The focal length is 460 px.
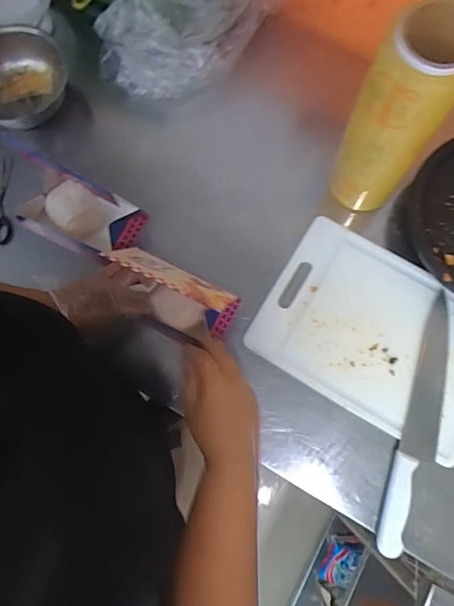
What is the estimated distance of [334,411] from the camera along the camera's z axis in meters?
0.671

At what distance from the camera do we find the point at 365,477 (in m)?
0.649

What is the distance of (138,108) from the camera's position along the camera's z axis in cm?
83.7

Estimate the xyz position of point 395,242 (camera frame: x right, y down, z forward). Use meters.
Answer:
(0.278, -0.100, 0.752)

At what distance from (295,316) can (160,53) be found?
17.89 inches

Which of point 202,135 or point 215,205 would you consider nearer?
point 215,205

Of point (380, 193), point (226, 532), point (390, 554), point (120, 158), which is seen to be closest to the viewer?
point (226, 532)

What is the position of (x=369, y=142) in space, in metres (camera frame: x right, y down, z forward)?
(0.187, -0.210, 0.594)

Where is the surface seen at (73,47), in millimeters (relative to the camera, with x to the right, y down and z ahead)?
(-284, -476, 853)

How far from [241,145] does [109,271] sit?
0.369m

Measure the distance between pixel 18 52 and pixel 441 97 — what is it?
64.5 cm

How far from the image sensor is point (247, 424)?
19.63 inches

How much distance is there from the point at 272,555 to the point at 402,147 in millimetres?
1285

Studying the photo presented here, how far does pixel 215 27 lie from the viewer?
0.702 metres

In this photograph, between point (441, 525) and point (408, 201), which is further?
point (408, 201)

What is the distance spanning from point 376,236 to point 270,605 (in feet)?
3.715

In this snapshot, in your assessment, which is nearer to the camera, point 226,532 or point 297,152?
point 226,532

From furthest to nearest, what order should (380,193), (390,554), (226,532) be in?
(380,193) > (390,554) > (226,532)

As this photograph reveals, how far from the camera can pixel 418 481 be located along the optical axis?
0.642 metres

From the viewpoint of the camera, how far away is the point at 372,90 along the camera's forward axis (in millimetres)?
525

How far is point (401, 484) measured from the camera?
2.076 ft

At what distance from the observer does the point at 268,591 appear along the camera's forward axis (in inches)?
52.72

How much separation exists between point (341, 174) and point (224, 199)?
0.188 metres
